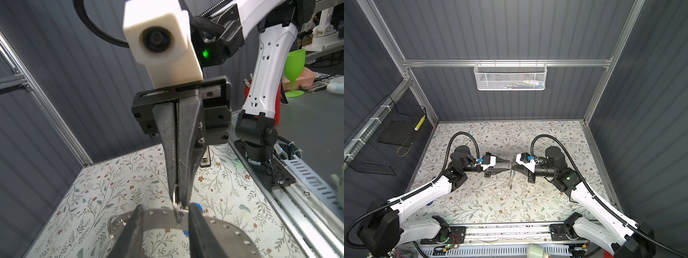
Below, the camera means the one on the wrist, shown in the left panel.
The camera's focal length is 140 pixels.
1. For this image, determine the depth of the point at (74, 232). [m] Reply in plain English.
The distance from the camera to the point at (74, 232) is 0.436 m.
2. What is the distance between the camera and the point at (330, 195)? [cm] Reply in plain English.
The range from the camera to the point at (330, 195) is 32.5 cm.
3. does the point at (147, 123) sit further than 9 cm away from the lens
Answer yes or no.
yes
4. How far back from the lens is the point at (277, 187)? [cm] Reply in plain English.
In this image, the depth of the point at (277, 187) is roughly 36.8 cm.
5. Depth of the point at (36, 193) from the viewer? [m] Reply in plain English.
The distance from the camera to the point at (36, 193) is 0.524 m.
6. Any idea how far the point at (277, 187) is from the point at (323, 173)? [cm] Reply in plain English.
The actual distance between the point at (277, 187) and the point at (323, 173) is close to 11.3 cm.
